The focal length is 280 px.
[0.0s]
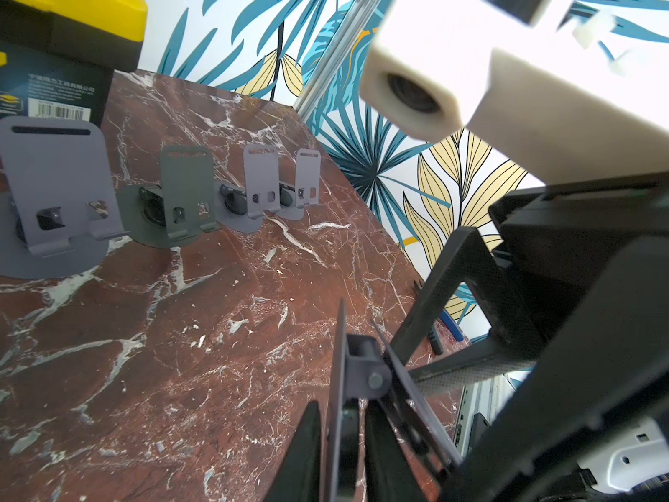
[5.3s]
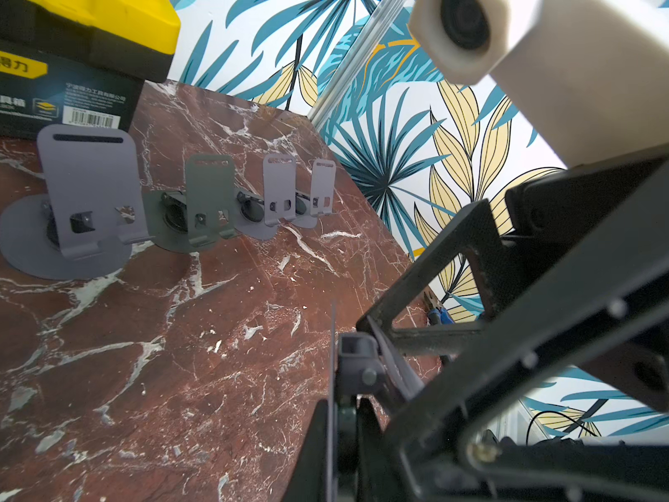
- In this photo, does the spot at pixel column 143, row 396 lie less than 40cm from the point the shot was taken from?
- yes
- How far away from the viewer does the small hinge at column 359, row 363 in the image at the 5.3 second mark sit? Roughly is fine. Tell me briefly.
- Somewhere near 8cm.
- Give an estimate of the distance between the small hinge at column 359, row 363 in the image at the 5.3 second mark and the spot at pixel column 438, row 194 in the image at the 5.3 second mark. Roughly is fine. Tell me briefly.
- roughly 64cm
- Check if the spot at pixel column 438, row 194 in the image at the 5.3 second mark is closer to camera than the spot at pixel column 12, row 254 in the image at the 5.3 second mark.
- no
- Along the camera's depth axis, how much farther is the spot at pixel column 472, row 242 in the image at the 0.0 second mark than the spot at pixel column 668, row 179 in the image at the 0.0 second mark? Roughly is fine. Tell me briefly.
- 5cm farther.
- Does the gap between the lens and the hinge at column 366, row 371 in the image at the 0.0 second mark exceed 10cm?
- no
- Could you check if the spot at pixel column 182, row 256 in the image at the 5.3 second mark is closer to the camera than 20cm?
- no
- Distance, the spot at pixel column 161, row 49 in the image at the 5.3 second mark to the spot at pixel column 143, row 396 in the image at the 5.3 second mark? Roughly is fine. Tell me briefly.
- The distance is about 27cm.
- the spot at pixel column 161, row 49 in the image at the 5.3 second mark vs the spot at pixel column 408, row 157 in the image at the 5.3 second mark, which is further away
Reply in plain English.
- The spot at pixel column 408, row 157 in the image at the 5.3 second mark.
